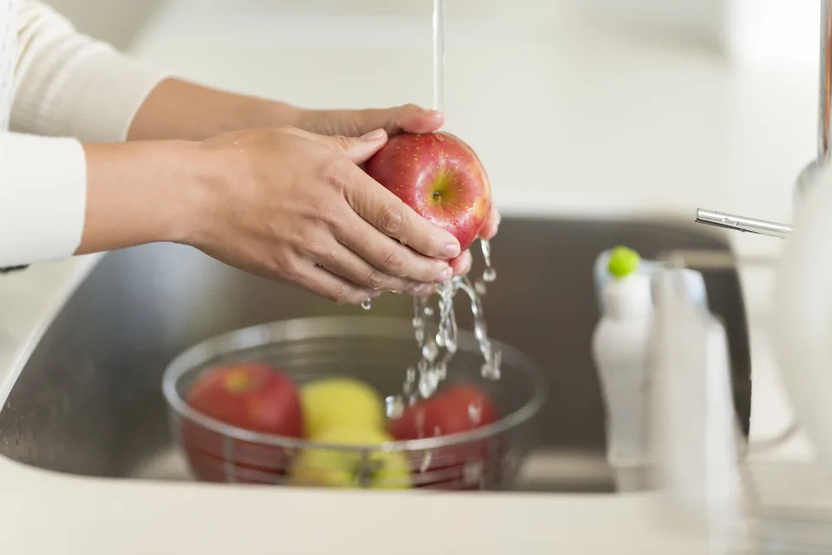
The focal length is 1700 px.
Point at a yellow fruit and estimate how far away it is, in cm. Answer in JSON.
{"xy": [351, 462], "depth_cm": 110.5}
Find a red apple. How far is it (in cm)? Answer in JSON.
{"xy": [436, 180], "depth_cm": 102.6}
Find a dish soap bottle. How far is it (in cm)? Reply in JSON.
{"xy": [625, 365], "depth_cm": 117.1}
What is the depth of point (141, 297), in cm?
126.7
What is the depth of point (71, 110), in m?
1.158
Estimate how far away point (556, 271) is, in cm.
131.4
